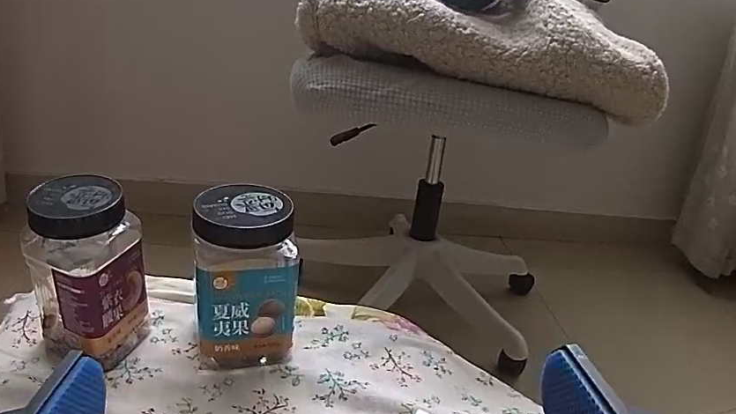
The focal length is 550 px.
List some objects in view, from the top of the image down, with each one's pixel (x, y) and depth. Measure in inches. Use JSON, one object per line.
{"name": "plastic jar", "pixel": [82, 249], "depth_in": 17.2}
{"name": "plastic jar", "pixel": [247, 263], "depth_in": 18.2}

